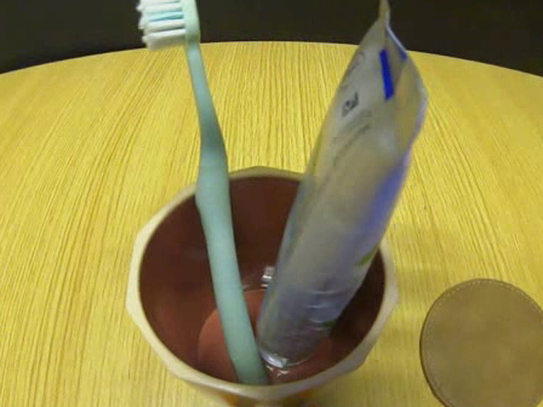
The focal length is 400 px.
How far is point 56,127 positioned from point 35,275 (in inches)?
7.29

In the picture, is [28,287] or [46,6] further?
[46,6]

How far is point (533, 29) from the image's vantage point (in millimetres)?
304

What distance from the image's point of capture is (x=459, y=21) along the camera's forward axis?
1.059 ft

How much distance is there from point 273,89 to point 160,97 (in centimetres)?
11.1

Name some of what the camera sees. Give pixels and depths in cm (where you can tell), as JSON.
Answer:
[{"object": "cup", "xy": [263, 301]}, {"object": "toothpaste", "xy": [344, 193]}, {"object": "round coaster", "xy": [489, 350], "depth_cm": 20.7}, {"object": "toothbrush", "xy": [205, 179]}]

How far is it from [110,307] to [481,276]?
25.5cm

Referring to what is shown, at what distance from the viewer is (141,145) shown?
1.051ft

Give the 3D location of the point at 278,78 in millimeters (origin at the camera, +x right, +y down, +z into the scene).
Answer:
(6, -145, 375)

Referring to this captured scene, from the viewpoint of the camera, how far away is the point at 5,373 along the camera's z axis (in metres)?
0.19

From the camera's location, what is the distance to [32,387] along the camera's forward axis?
185 millimetres

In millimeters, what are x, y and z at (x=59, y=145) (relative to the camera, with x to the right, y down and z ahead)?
(-197, -69, 324)

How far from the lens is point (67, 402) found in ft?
0.59

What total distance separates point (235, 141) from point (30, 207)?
18.3 cm

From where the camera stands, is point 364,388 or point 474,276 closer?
point 364,388

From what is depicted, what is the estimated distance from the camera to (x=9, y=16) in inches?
11.51

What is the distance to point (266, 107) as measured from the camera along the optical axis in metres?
0.35

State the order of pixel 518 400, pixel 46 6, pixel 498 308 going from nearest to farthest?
pixel 518 400 < pixel 498 308 < pixel 46 6
